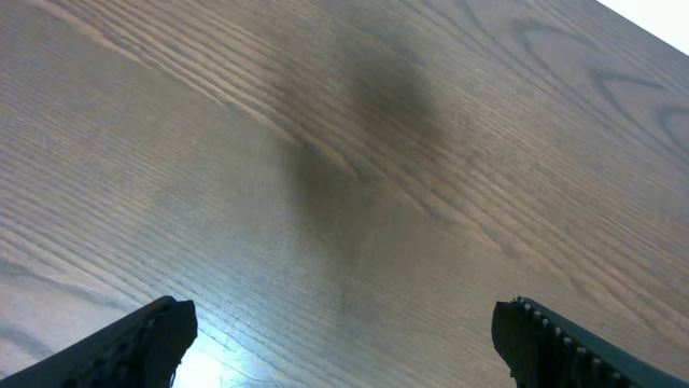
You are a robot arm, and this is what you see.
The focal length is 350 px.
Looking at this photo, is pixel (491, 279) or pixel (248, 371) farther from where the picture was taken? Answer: pixel (491, 279)
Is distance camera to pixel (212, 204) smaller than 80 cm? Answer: Yes.
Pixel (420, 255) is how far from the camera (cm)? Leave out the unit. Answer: 33.2
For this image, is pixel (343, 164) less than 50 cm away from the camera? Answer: Yes.
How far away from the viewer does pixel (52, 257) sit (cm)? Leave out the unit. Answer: 27.6
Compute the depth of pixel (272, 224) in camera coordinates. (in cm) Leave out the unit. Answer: 31.2
